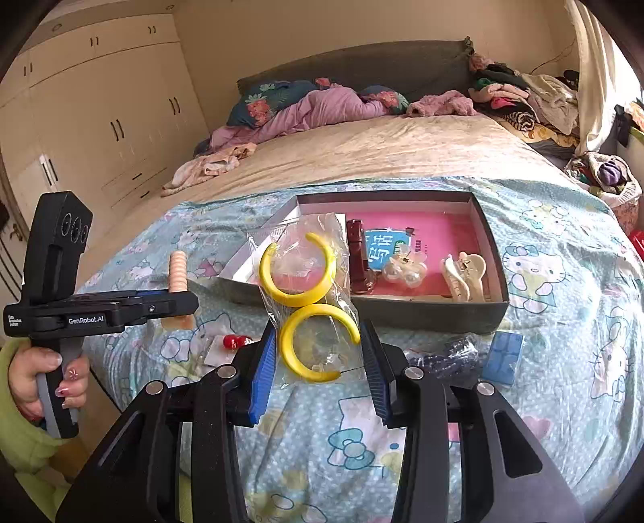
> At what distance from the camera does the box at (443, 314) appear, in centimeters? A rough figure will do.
It's 18 centimeters away.
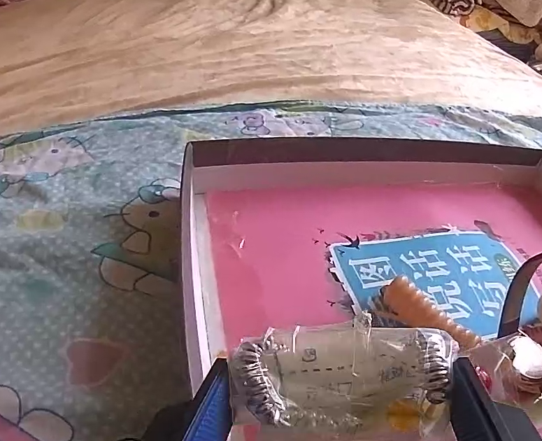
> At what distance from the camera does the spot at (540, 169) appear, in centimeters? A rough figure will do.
It's 33 centimeters away.
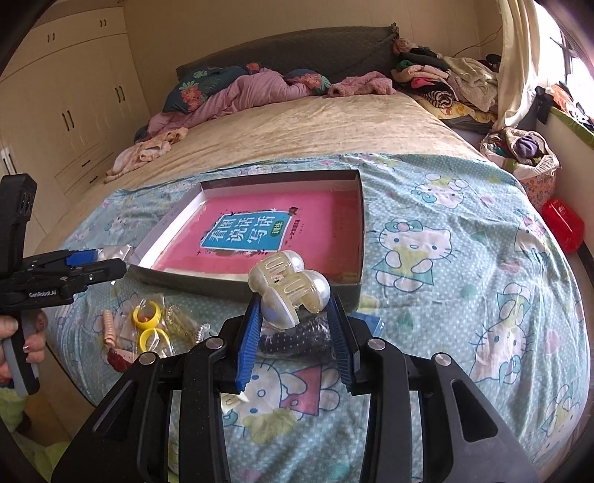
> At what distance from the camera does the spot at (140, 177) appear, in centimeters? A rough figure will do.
It's 71 centimeters away.
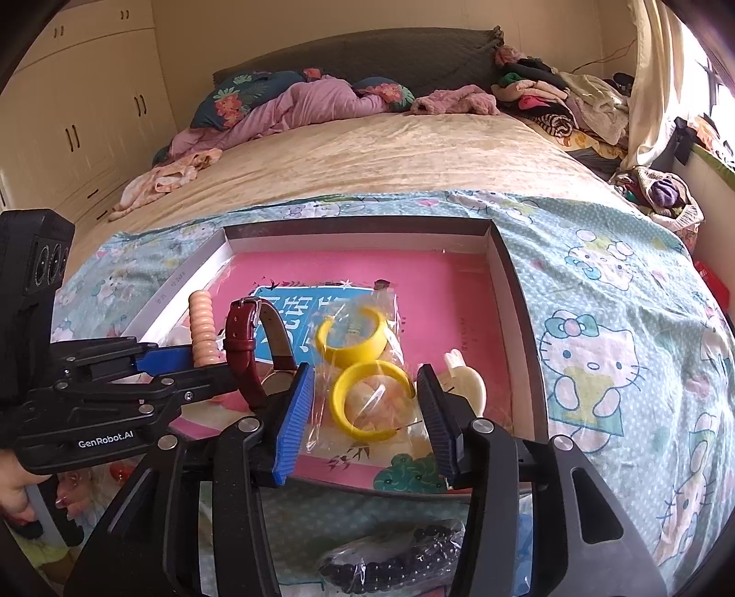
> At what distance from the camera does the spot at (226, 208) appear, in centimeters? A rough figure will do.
It's 45 centimeters away.
